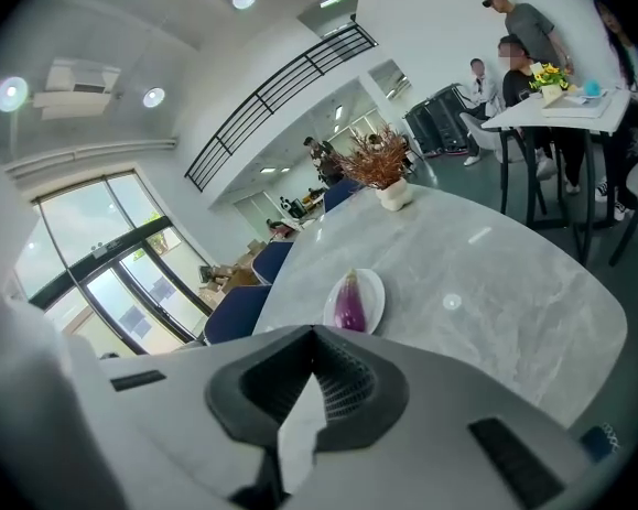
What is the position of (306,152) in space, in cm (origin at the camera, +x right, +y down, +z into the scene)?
(-44.2, -380.3, 556.4)

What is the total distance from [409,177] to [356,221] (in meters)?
2.93

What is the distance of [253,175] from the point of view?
4.84 meters

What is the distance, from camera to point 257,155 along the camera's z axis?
142.70 inches

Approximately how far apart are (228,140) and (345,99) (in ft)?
10.84

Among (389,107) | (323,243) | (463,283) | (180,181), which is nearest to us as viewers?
(463,283)

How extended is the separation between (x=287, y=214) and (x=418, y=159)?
4969mm

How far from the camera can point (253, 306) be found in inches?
26.07

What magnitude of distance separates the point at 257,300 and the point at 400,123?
4.50m

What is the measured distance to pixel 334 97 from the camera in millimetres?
3017

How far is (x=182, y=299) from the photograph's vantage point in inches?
116.90

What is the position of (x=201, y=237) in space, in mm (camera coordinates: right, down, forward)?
(-3018, -429, 3729)

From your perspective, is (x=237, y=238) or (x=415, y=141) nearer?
(x=415, y=141)

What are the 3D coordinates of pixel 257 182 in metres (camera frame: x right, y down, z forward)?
(-2.324, -2.731, 5.734)

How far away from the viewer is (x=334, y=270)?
472mm

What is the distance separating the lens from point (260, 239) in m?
5.62

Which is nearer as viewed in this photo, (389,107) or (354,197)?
(354,197)

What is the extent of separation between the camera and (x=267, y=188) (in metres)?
6.33

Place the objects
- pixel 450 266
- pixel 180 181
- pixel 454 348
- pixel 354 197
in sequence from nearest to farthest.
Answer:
1. pixel 454 348
2. pixel 450 266
3. pixel 354 197
4. pixel 180 181

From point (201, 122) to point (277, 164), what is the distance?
2787 millimetres

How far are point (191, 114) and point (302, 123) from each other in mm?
3240

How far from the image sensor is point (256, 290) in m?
0.74

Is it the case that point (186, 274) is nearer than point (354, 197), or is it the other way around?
point (354, 197)
